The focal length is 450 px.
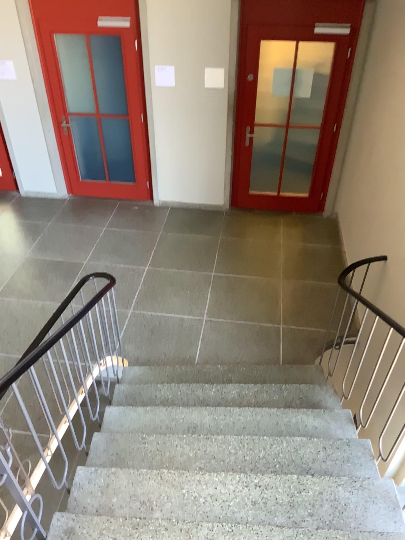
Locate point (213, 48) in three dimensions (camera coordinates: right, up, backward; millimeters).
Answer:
(121, 2278, -4738)

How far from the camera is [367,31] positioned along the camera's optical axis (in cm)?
437

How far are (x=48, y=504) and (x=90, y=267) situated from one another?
303 centimetres

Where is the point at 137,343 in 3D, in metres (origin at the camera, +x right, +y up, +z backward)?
(-0.57, -0.70, -3.97)

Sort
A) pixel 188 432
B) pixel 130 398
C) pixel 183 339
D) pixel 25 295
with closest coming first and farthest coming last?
pixel 188 432, pixel 130 398, pixel 183 339, pixel 25 295

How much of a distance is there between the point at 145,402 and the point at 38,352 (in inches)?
32.1

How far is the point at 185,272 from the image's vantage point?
15.8 feet

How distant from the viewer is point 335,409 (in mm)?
3045

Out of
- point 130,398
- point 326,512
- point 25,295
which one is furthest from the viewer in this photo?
point 25,295

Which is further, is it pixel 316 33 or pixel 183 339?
pixel 316 33

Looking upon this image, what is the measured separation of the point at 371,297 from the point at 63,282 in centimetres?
296

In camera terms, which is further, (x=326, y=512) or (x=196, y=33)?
(x=196, y=33)

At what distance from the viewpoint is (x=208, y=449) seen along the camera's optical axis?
2.57m

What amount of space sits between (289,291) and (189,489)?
259cm

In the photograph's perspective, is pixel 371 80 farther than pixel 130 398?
Yes

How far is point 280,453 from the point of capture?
2545 mm

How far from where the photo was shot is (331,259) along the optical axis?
4.86m

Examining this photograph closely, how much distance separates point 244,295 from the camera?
4496 millimetres

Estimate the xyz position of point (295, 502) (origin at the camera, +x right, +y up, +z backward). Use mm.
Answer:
(453, -1150, -2170)

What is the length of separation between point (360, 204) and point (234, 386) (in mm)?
2243

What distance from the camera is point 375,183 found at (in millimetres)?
4027

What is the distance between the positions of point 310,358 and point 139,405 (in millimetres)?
1632

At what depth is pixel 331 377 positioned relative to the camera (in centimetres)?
338
